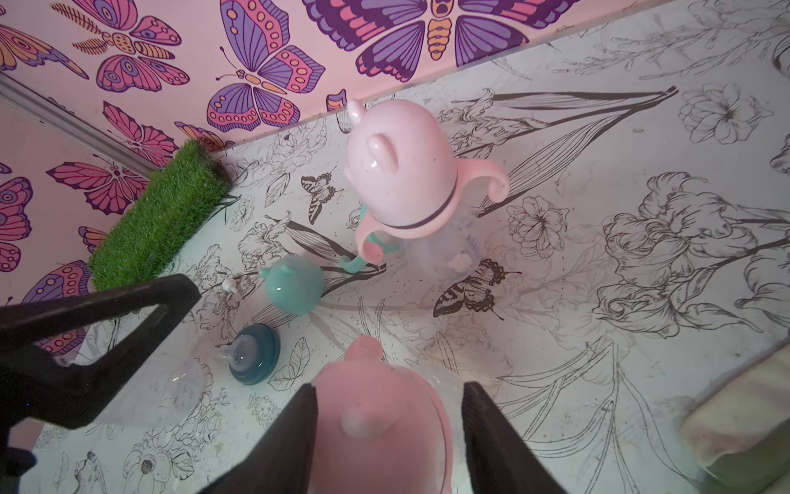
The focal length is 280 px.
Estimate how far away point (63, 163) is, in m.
0.607
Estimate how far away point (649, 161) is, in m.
0.259
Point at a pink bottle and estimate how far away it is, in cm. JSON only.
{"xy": [407, 175], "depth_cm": 15.1}
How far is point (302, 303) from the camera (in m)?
0.336
